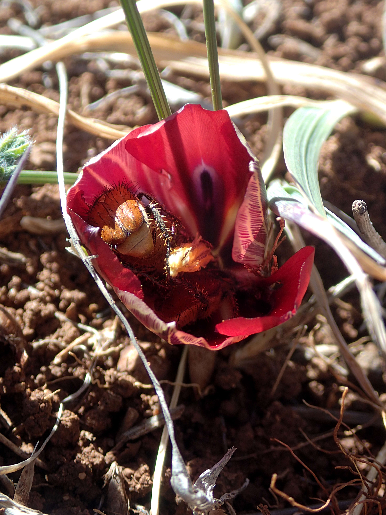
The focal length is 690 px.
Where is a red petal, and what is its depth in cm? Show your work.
Pixel: (196, 169)
Edge pixels: (170, 116), (229, 235)
Span in pixels = sqrt((229 - 170)**2 + (235 - 116)**2) = 133 px
Real span ~ 2.0 cm
Distance from the camera = focal length * real span / span in pixels = 690 * 2.0 / 133 = 10.4 cm
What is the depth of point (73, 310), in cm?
11.0
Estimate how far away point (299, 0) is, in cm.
15.9
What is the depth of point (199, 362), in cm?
10.8
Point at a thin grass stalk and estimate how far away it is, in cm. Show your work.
Pixel: (81, 251)
Edge pixels: (56, 66), (183, 495)
Span in pixels = sqrt((183 - 56)**2 + (495 - 66)**2) = 447 px
Real span ~ 5.6 cm
Distance from the camera = focal length * real span / span in pixels = 690 * 5.6 / 447 = 8.6 cm
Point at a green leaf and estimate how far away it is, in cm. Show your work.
Pixel: (310, 145)
Edge pixels: (304, 194), (318, 107)
Span in pixels = sqrt((318 - 304)**2 + (194 - 107)**2) = 88 px
Real span ~ 1.4 cm
Distance from the camera = focal length * real span / span in pixels = 690 * 1.4 / 88 = 11.0 cm
